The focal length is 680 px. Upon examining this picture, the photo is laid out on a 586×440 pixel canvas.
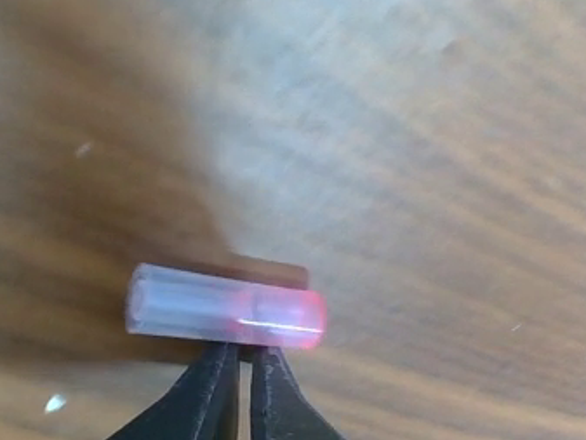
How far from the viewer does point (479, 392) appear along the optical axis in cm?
18.4

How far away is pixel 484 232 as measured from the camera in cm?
15.2

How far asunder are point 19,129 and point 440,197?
8.3 centimetres

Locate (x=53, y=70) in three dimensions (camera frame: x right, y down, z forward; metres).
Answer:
(-0.038, -0.024, 0.108)

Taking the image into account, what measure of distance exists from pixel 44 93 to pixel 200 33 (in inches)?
1.06

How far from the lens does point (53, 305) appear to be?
0.13 m

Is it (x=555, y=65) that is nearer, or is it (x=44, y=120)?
(x=44, y=120)

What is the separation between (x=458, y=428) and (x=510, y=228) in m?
0.07

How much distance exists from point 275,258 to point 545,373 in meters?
0.09

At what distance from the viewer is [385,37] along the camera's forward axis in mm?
121

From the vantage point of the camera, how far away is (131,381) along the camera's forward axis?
14.7cm

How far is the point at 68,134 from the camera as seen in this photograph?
0.374 ft

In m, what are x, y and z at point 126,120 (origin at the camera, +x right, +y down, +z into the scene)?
(-0.028, -0.017, 0.115)

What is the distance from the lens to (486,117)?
13.6cm

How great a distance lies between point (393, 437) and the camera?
0.18 meters

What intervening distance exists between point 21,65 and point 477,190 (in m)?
0.09

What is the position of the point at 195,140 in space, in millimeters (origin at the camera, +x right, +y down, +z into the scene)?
(-17, -14, 121)

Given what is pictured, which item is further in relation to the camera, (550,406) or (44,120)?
(550,406)

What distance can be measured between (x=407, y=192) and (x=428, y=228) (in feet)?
0.04

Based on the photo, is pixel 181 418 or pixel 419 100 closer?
pixel 181 418

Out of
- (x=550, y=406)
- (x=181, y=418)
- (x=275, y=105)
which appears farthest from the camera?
(x=550, y=406)

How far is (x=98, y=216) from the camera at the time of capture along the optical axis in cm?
12.4

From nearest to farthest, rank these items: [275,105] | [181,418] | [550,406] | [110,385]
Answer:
[181,418] → [275,105] → [110,385] → [550,406]
